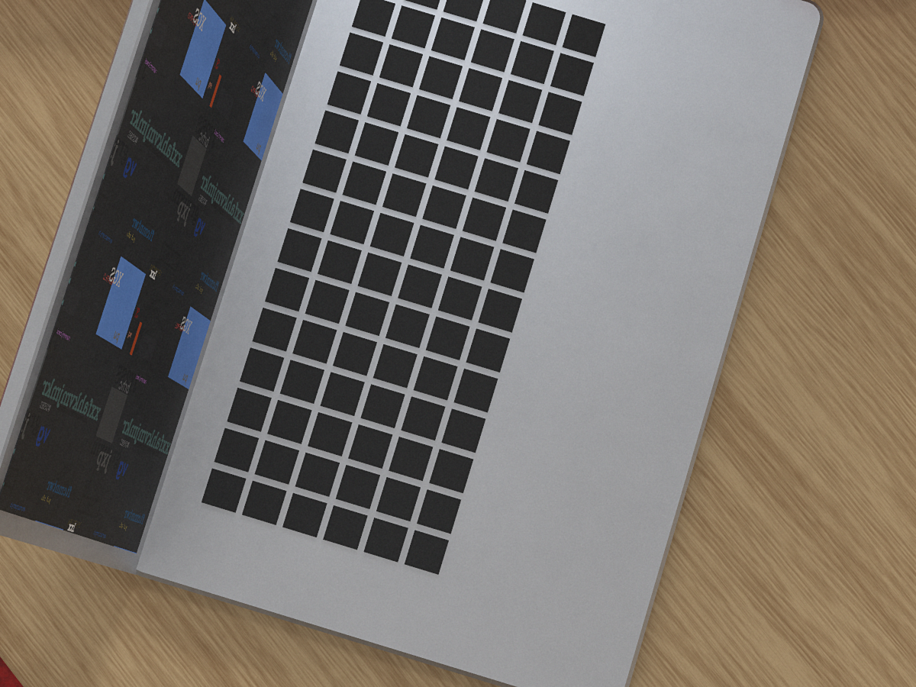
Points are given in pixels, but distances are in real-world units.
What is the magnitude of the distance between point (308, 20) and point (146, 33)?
21.0 centimetres

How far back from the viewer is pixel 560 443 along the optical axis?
1.149 meters

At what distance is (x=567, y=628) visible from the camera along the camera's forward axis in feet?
3.738

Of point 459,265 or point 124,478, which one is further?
point 459,265

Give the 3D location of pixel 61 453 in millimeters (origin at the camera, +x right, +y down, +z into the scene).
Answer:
(-155, 43, 1001)

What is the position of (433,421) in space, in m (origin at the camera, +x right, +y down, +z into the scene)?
(-0.011, 0.035, 1.149)

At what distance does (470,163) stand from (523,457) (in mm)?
136

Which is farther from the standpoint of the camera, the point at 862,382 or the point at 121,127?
the point at 862,382

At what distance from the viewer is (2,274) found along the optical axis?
1.169 m

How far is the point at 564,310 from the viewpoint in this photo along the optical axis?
1.157m

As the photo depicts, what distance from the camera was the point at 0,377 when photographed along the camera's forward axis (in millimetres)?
1163

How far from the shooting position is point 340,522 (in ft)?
3.751

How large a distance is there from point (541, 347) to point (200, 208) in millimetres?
173

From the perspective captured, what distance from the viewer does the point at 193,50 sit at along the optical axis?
3.356 ft

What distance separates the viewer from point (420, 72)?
1.170 meters

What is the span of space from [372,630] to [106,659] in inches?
4.76

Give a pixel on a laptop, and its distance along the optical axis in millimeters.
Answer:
(404, 312), 1155 millimeters

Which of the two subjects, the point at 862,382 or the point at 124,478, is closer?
the point at 124,478
